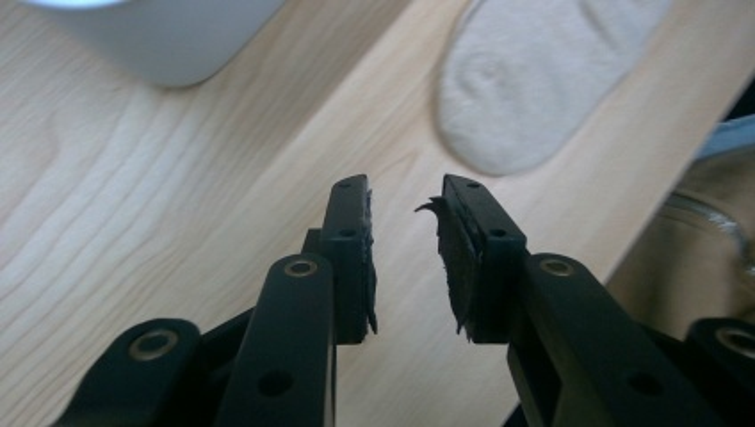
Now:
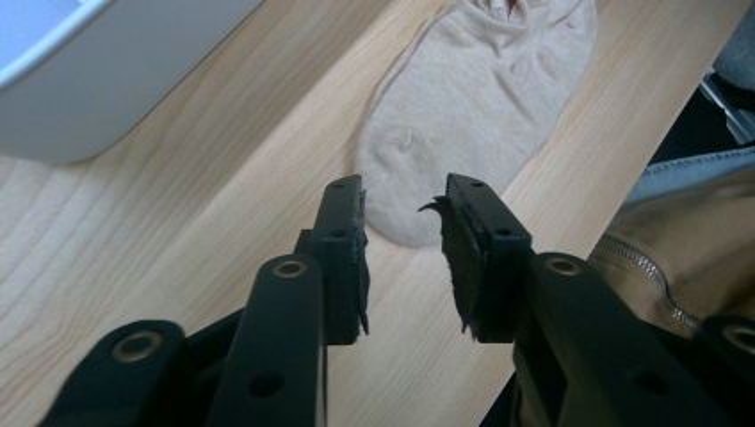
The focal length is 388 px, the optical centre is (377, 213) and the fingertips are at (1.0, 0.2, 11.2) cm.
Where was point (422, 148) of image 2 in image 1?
[505, 76]
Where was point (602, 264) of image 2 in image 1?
[670, 222]
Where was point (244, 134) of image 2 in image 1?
[333, 63]
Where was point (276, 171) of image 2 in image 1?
[362, 100]
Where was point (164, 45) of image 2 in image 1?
out of view
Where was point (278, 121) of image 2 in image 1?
[365, 52]
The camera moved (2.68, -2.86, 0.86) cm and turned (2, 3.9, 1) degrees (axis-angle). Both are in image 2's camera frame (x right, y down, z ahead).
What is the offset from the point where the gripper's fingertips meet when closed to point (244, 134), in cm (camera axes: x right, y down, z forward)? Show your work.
In image 1: (333, 63)
Lens distortion: small
With the camera's turn undone = (333, 63) rotated by (-2, -3.9, -1) degrees = (304, 78)
Disparity in x = 304 - 244 = 60 px
Pixels from centre = 304 - 377 = -73 px
Depth = (focal length * move right - pixels from centre * move ahead) / disparity = (388 * 2.68 - (-73) * 0.86) / 60 = (1039.84 - (-62.78)) / 60 = 1102.62 / 60 = 18.4 cm
Right of the camera = (x - centre x) * depth / focal length = (244 - 377) * 18.4 / 388 = -6.3 cm
Down from the camera = (y - centre y) * depth / focal length = (134 - 213) * 18.4 / 388 = -3.7 cm
Offset = (right, down, depth) - fingertips = (-6.3, -3.7, 18.4) - (1.0, 0.2, 11.2) = (-7.3, -3.9, 7.2) cm
Would the fingertips close on that exact spot? no
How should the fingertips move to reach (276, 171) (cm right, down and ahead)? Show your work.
In image 1: (362, 100)
Lens distortion: small
With the camera's turn undone = (362, 100) rotated by (-2, -3.9, -1) degrees = (334, 115)
Disparity in x = 334 - 276 = 58 px
Pixels from centre = 334 - 377 = -43 px
Depth = (focal length * move right - pixels from centre * move ahead) / disparity = (388 * 2.68 - (-43) * 0.86) / 58 = (1039.84 - (-36.98)) / 58 = 1076.82 / 58 = 18.6 cm
Right of the camera = (x - centre x) * depth / focal length = (276 - 377) * 18.6 / 388 = -4.8 cm
Down from the camera = (y - centre y) * depth / focal length = (171 - 213) * 18.6 / 388 = -2.0 cm
Offset = (right, down, depth) - fingertips = (-4.8, -2.0, 18.6) - (1.0, 0.2, 11.2) = (-5.8, -2.2, 7.4) cm
Would the fingertips close on that exact spot? no
